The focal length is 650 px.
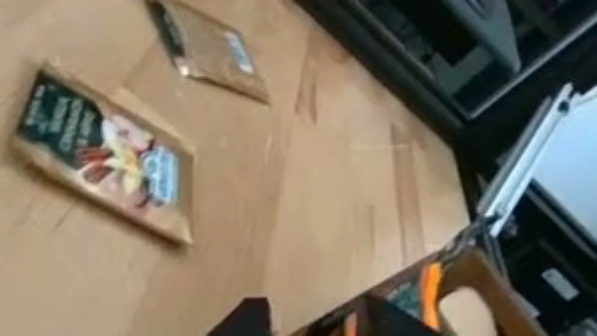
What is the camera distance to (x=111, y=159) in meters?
0.239

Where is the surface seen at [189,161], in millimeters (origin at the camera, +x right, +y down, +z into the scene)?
(-48, -2, 281)

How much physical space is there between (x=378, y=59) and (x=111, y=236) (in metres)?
0.421

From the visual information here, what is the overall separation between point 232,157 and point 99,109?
0.266 feet

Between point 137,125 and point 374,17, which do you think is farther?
point 374,17

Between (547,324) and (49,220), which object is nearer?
(49,220)

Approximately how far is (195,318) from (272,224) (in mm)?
87

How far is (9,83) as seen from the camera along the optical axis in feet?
0.763

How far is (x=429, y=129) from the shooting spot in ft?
2.056

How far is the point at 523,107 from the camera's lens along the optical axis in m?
0.619

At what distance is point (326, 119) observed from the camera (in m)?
0.447

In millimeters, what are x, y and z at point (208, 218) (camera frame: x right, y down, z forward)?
(-38, 21, 271)

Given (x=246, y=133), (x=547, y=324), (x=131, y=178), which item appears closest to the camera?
(x=131, y=178)

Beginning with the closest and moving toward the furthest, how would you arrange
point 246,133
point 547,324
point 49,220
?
point 49,220 → point 246,133 → point 547,324

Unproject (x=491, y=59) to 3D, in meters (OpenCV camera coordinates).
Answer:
(0.211, -0.119, 0.755)

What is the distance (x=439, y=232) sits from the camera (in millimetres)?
468

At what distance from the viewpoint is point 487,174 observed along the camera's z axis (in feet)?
2.063

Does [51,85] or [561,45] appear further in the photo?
[561,45]

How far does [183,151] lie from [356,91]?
279 mm

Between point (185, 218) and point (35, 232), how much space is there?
6.8 cm

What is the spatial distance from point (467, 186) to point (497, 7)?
0.332 m

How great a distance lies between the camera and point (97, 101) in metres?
0.261

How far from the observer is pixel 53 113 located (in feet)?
0.766
